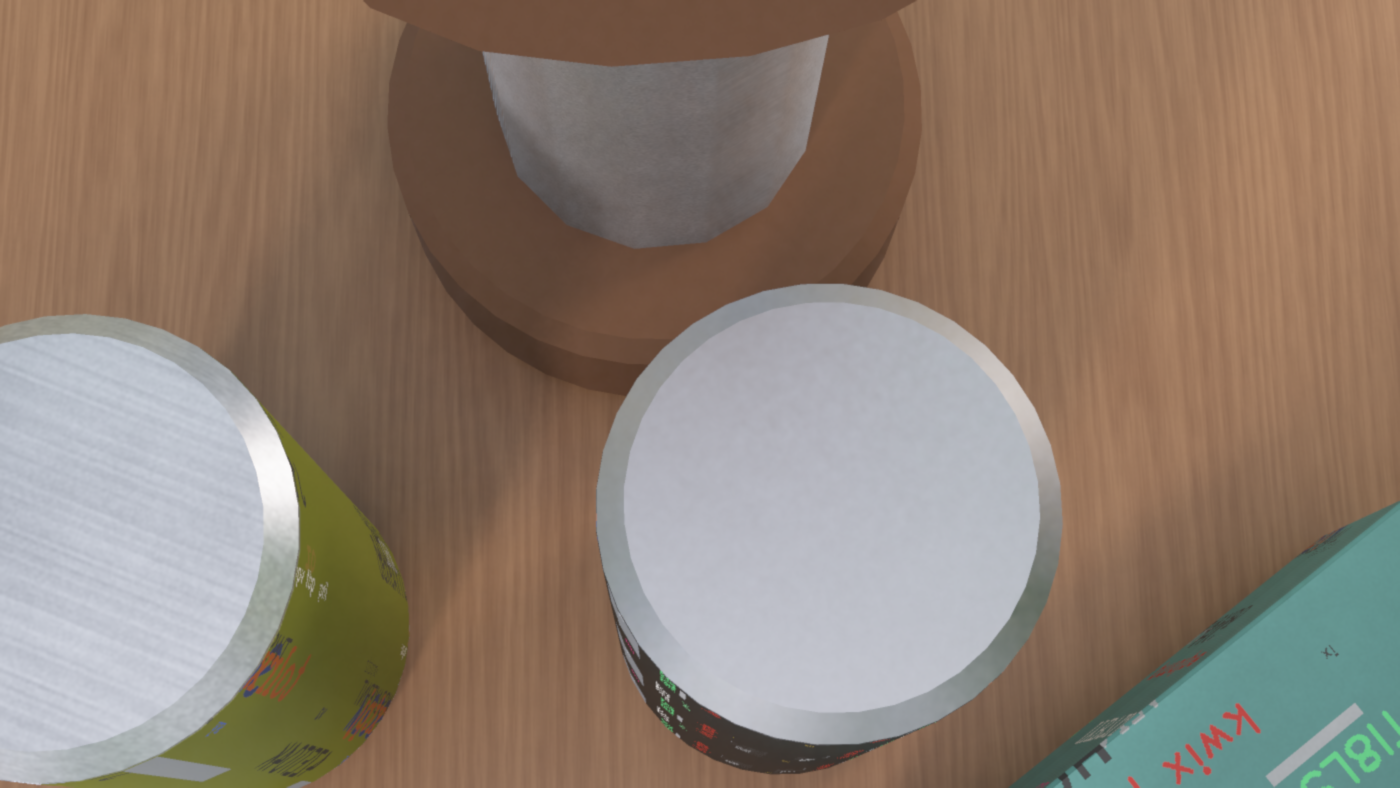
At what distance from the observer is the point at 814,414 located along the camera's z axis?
25.7 centimetres

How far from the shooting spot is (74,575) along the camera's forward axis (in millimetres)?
250

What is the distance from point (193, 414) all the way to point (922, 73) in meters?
0.202

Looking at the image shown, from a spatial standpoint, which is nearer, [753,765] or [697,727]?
[697,727]

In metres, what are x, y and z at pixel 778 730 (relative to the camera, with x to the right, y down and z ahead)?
(0.011, 0.046, 0.249)

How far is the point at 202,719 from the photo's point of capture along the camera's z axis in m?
0.249

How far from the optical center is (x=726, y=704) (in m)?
0.250

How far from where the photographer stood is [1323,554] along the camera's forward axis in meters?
0.345

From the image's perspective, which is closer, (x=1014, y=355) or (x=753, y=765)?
(x=753, y=765)

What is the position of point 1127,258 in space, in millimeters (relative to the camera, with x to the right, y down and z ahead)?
(92, -29, 392)

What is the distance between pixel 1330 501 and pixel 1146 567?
4.2 cm

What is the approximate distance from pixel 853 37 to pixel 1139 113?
2.95 inches

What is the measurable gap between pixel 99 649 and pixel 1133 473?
0.715ft

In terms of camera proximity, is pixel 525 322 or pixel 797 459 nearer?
pixel 797 459

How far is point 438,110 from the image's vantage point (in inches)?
14.16

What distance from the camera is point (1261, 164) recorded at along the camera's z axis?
0.398 metres

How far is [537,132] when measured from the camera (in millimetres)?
317
